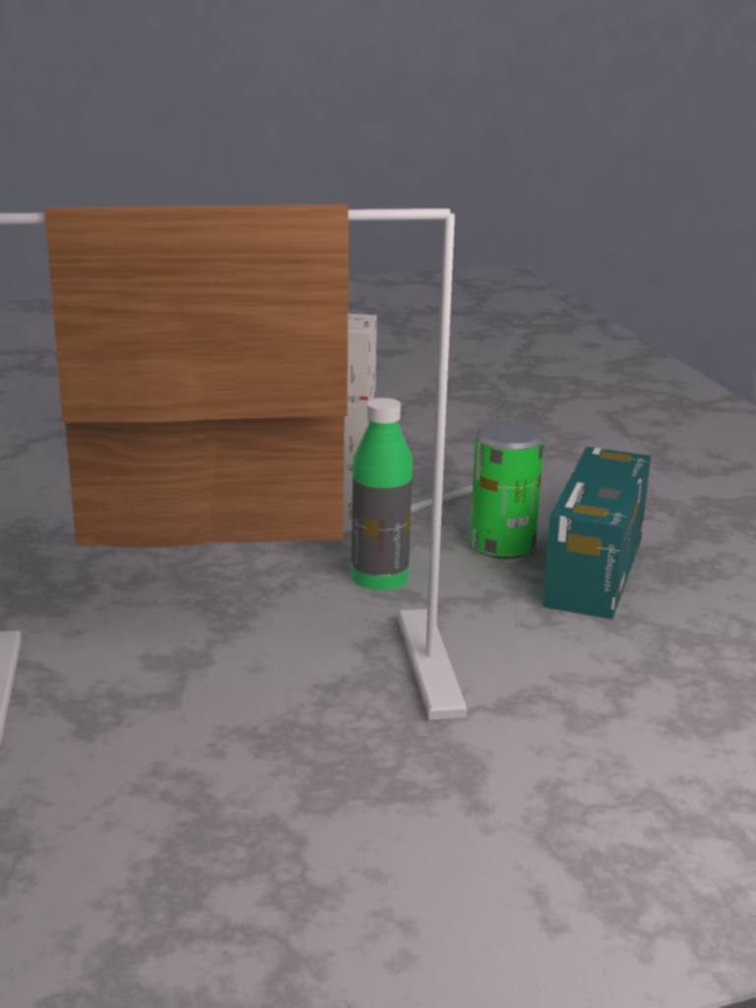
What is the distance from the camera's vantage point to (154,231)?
0.918m

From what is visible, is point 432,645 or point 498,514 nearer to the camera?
point 432,645

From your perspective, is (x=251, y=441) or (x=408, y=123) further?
(x=408, y=123)

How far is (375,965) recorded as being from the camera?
797 millimetres

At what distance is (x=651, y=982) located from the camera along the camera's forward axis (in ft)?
2.586

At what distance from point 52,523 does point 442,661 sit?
474 millimetres

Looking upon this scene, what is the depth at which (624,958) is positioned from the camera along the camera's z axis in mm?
806

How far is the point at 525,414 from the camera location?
165.9cm

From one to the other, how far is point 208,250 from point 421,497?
0.549m

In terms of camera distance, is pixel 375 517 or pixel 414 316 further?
pixel 414 316

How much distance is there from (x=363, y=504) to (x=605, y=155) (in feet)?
8.863

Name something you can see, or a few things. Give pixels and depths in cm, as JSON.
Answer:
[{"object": "bottle", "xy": [381, 500], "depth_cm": 119.2}]

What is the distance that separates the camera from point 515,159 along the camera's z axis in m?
3.620

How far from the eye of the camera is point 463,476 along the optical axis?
147.6 centimetres

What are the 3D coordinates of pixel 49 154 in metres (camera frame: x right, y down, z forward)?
(-0.869, -0.927, 3.491)

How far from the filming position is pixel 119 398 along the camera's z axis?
3.156ft

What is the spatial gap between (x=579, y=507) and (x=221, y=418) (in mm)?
365

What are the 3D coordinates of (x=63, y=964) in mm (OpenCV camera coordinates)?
(-189, 277, 792)
